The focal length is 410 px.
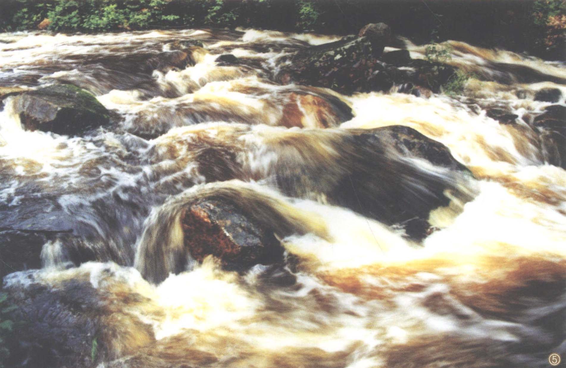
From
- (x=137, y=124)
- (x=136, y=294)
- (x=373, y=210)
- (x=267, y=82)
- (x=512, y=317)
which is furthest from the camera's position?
(x=267, y=82)

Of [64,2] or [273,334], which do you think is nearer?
[273,334]

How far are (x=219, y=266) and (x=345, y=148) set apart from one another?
250cm

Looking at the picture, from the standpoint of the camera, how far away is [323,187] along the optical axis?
4.83 m

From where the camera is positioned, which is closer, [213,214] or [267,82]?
[213,214]

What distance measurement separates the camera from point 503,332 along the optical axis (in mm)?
2973

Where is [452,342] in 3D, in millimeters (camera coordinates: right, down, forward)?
(1209, 1131, 2951)

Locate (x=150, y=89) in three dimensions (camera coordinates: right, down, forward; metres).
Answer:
(-2.29, -1.63, 7.16)

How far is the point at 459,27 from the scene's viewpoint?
1012cm

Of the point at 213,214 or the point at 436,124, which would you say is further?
the point at 436,124

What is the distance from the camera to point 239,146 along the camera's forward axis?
546 cm

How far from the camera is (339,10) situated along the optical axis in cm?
1030

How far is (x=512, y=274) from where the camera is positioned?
379 centimetres

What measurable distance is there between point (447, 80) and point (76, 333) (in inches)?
300

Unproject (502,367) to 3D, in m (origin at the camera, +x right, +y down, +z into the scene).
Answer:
(1.37, 1.15, 2.59)

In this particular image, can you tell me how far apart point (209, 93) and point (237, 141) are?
1.94m

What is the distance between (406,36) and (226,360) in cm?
944

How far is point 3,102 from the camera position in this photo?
18.9 feet

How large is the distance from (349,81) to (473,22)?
14.8 ft

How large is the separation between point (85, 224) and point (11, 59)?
628cm

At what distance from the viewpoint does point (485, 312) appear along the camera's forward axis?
10.7ft

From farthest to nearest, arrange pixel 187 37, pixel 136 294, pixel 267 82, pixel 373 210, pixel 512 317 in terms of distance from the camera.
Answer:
pixel 187 37
pixel 267 82
pixel 373 210
pixel 136 294
pixel 512 317

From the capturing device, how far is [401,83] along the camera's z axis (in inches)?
318
